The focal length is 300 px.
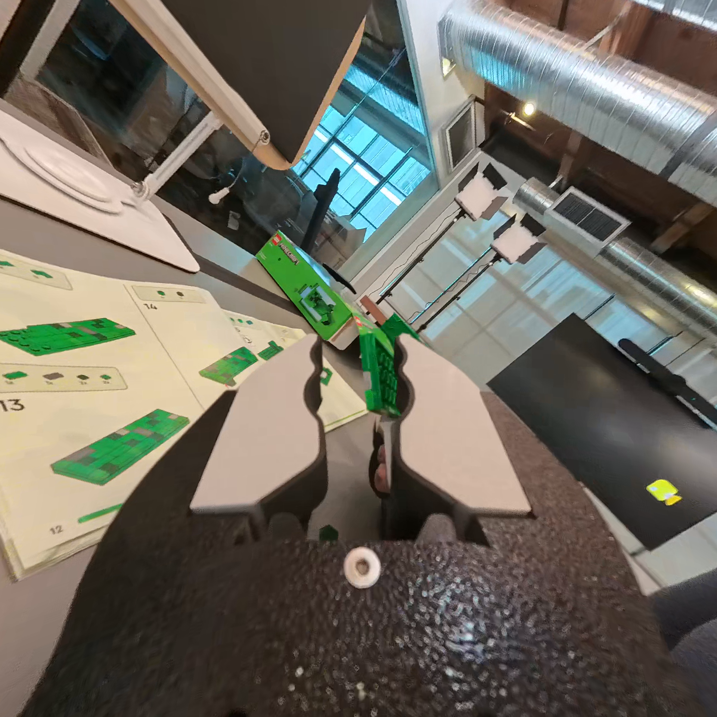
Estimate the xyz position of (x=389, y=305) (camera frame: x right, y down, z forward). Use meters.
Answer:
(0.484, -0.820, 4.667)

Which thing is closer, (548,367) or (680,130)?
(680,130)

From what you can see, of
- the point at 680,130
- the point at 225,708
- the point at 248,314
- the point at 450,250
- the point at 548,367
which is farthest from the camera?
the point at 450,250

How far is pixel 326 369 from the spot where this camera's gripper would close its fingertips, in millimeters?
321

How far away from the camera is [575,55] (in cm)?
205.3

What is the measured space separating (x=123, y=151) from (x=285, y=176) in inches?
63.67

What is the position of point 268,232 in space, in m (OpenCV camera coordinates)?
(-1.063, -1.496, 3.561)

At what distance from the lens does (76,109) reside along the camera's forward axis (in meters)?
2.60

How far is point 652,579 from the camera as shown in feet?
10.17

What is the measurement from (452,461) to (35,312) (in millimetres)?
224

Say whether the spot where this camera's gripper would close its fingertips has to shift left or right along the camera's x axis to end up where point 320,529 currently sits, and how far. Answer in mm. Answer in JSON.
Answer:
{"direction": "left", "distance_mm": 26}

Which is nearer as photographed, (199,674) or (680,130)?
(199,674)

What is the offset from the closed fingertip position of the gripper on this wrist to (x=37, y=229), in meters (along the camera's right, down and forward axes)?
(-0.227, -0.082, 0.069)

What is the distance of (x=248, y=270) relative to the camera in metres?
0.53

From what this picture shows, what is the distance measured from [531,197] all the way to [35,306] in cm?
420.7

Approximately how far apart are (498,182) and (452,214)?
2475 millimetres

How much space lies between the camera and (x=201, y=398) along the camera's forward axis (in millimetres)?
204

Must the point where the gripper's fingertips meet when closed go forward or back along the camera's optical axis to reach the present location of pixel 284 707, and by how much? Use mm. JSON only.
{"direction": "back", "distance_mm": 107}

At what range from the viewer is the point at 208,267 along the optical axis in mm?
404

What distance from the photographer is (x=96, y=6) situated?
7.532 feet

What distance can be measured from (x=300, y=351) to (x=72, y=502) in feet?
0.35

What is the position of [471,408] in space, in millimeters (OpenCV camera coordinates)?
(33, 15, 87)

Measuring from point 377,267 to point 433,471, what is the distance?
461.1cm

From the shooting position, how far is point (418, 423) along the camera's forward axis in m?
0.08

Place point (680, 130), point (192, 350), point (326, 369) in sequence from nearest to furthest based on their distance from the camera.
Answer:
1. point (192, 350)
2. point (326, 369)
3. point (680, 130)

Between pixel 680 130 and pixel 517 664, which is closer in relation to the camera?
pixel 517 664

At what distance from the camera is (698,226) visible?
8.974ft
